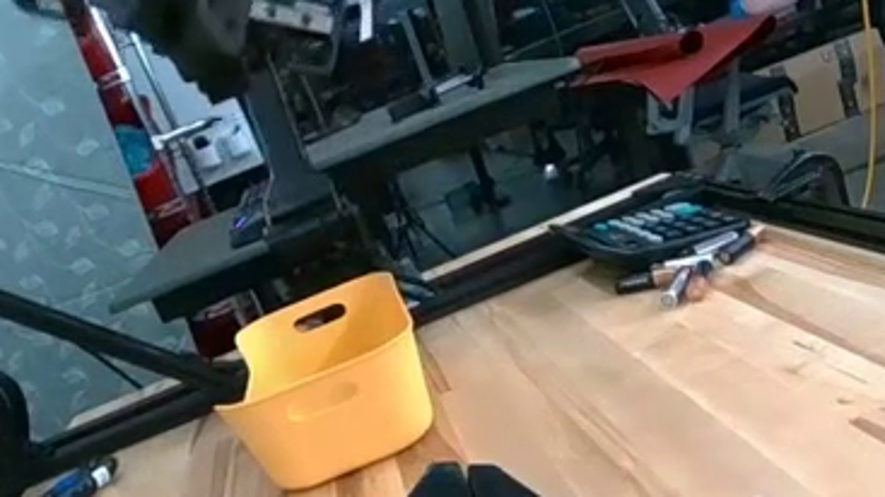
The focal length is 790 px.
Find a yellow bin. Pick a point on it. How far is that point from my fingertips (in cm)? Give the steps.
Where the fingertips would meet: at (478, 496), depth ≈ 10.9 cm
Yellow bin: at (333, 411), depth ≈ 51.0 cm
Forward = object depth - fingertip depth = 51.0 - 10.9 = 40.1 cm
Right of the fingertips ≈ -5.5 cm
Down from the fingertips ≈ 1.3 cm
Total distance = sqrt(forward^2 + right^2 + down^2) = sqrt(40.1^2 + (-5.5)^2 + 1.3^2) = 40.5 cm
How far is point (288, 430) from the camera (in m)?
0.51
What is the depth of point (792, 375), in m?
0.44
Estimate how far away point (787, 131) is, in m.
3.37
